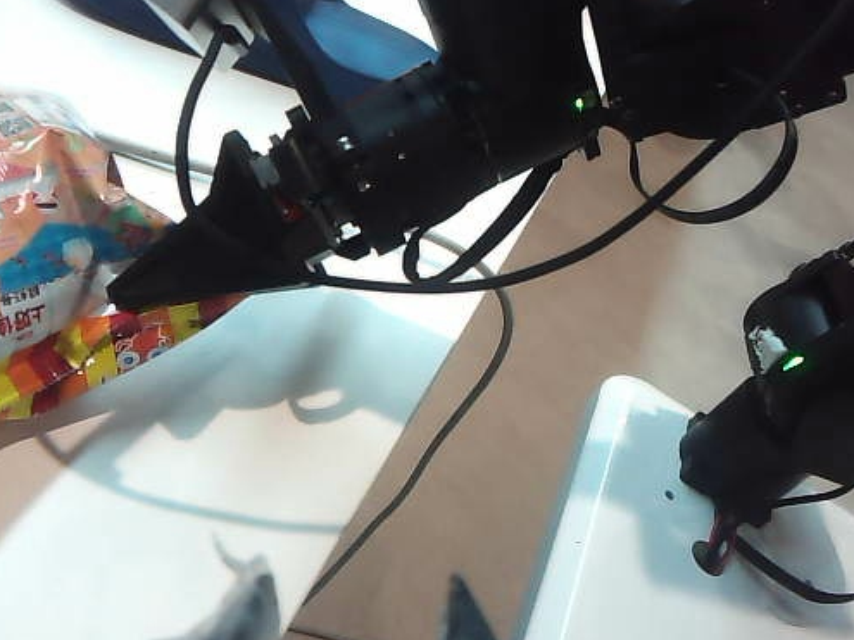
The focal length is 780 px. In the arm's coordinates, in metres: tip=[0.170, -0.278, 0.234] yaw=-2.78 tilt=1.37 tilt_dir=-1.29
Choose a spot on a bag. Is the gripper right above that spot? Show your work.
Bag: pixel (4, 264)
Spot straight below the gripper: below the picture
Offset right in the picture ≈ -0.098 m
Offset up in the picture ≈ 0.151 m
Picture right, in the arm's axes = (cos(yaw), sin(yaw)) = (cos(-2.78), sin(-2.78)) = (-0.935, -0.354)
Picture up, in the arm's axes = (-sin(yaw), cos(yaw)) = (0.354, -0.935)
Move = offset right * picture right + offset up * picture up = -0.098 * (-0.935, -0.354) + 0.151 * (0.354, -0.935) = (0.145, -0.106) m
Goal = tip + move = (0.170, -0.278) + (0.145, -0.106) = (0.315, -0.384) m
Distance to move = sqrt(0.145^2 + (-0.106)^2) = 0.180 m
Lined up (within 0.02 m)? 0.180 >= 0.02, so no
